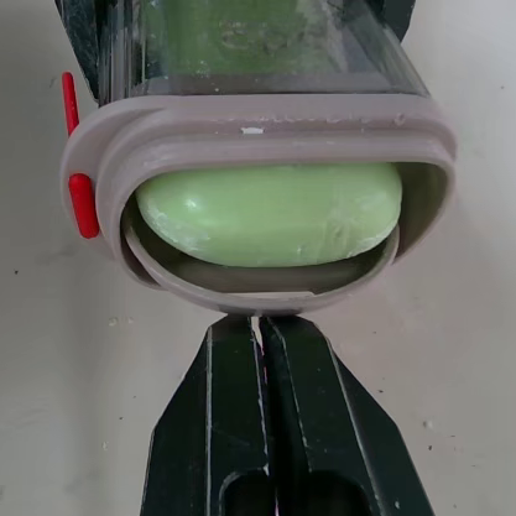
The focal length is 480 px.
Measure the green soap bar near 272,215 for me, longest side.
I'd guess 40 millimeters.
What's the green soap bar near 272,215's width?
That'd be about 15 millimeters.
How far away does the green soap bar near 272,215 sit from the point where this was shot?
Around 72 millimeters.
